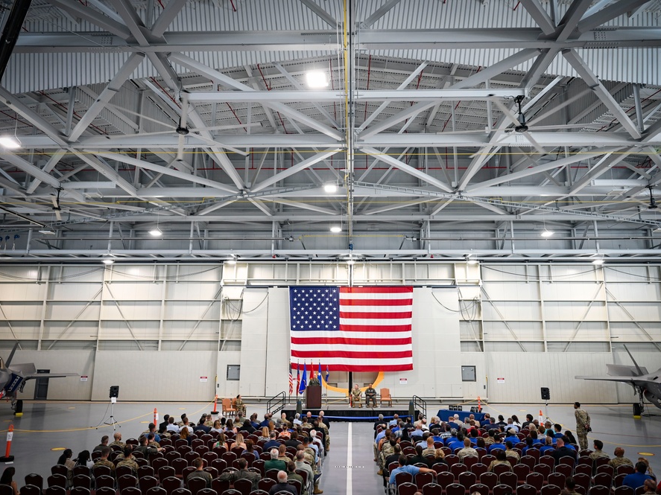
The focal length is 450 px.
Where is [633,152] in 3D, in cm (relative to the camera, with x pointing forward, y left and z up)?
(1280, -869, 273)

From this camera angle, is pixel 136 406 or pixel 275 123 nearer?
pixel 275 123

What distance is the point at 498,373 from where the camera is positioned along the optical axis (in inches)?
973

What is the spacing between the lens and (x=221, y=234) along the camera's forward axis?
26.4 m

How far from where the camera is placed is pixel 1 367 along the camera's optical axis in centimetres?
1934

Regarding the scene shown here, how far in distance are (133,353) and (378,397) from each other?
1389 centimetres

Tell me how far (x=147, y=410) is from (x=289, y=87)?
16543mm

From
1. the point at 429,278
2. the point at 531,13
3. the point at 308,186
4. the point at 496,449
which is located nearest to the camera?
the point at 531,13

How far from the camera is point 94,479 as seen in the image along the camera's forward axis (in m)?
8.54

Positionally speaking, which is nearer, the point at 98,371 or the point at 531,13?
the point at 531,13

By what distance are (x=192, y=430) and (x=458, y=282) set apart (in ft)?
57.0

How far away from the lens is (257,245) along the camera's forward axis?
1030 inches

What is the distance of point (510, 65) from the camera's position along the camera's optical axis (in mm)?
8751

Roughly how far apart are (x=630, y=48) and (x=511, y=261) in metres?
17.3

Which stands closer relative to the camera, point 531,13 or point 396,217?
point 531,13

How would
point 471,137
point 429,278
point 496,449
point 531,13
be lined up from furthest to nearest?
point 429,278 → point 471,137 → point 496,449 → point 531,13

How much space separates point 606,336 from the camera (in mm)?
25039

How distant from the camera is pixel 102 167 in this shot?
1500cm

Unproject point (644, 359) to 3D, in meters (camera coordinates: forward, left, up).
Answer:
(24.36, -17.15, -6.14)

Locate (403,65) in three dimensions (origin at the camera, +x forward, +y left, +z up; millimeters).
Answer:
(14432, -2338, 5835)

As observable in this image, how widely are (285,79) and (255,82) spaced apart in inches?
44.7

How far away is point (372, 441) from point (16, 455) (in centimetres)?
1036

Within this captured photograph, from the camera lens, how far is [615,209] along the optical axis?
22282 mm
